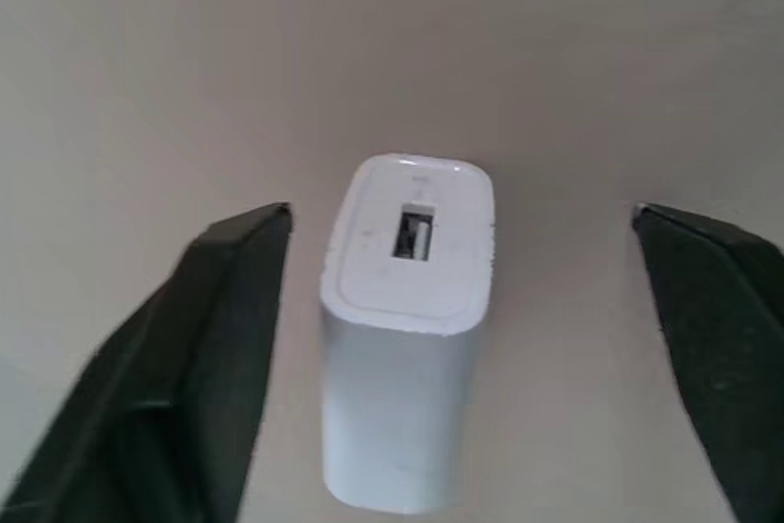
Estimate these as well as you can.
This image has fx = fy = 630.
Can the hand, opened 1 centimetre, get around the white charger at 404,336? Answer yes or no. no
The white charger at 404,336 length? Round it. Write numbers in words. six centimetres
